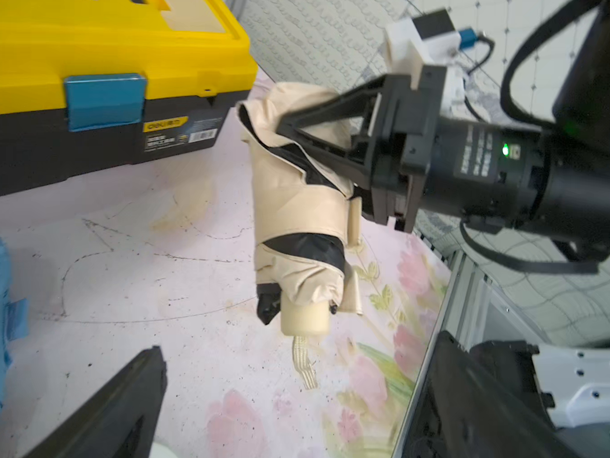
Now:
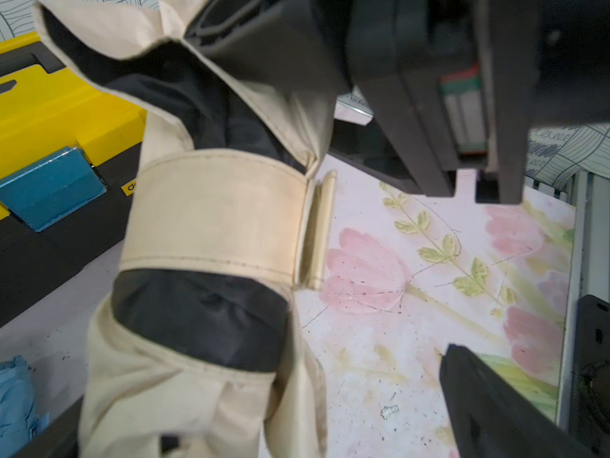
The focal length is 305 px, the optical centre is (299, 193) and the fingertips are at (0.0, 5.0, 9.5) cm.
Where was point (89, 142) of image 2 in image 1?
[154, 79]
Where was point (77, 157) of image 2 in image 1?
[140, 86]
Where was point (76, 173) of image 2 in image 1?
[131, 98]
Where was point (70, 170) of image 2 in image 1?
[129, 93]
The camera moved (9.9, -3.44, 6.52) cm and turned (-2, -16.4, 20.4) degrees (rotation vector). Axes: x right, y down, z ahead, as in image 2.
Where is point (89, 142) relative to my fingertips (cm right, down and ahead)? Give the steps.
Match in image 1: (154, 79)
Lens distortion: small
Without the rotation = (154, 79) rotated by (2, 16.4, -20.4) degrees = (219, 117)
Disparity in x = 219 - 89 = 130 px
Pixels from centre = 219 - 299 = -80 px
Depth = (focal length × move right - pixels from centre × move ahead) / disparity = (305 × 9.9 - (-80) × 6.52) / 130 = (3019.5 - (-521.6)) / 130 = 3541.1 / 130 = 27.2 cm
Right of the camera ≈ -18.8 cm
Down from the camera ≈ -4.3 cm
Offset = (right, down, depth) - fingertips = (-18.8, -4.3, 27.2) - (0.0, 5.0, 9.5) = (-18.8, -9.3, 17.7) cm
Between the fingers? no
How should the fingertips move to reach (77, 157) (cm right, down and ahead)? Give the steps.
Match in image 1: (140, 86)
Lens distortion: small
Without the rotation = (140, 86) rotated by (2, 16.4, -20.4) degrees = (211, 128)
Disparity in x = 211 - 77 = 134 px
Pixels from centre = 211 - 299 = -88 px
Depth = (focal length × move right - pixels from centre × move ahead) / disparity = (305 × 9.9 - (-88) × 6.52) / 134 = (3019.5 - (-573.76)) / 134 = 3593.26 / 134 = 26.8 cm
Right of the camera ≈ -19.6 cm
Down from the camera ≈ -3.0 cm
Offset = (right, down, depth) - fingertips = (-19.6, -3.0, 26.8) - (0.0, 5.0, 9.5) = (-19.6, -8.0, 17.3) cm
Between the fingers? no
